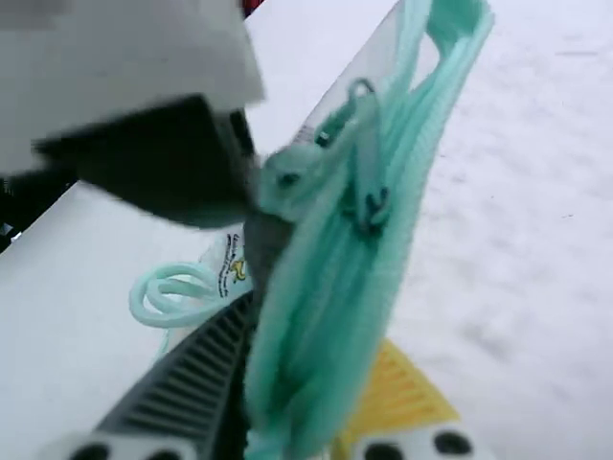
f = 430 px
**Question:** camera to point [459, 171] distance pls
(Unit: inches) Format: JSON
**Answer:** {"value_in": 10.3}

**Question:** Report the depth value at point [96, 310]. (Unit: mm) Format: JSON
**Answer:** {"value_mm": 330}

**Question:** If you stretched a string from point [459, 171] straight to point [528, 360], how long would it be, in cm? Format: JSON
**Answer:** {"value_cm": 12.0}

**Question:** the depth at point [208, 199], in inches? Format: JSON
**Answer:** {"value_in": 3.4}

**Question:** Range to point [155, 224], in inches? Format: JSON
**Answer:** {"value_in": 14.4}

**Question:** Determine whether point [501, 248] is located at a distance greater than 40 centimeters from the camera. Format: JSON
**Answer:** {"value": false}

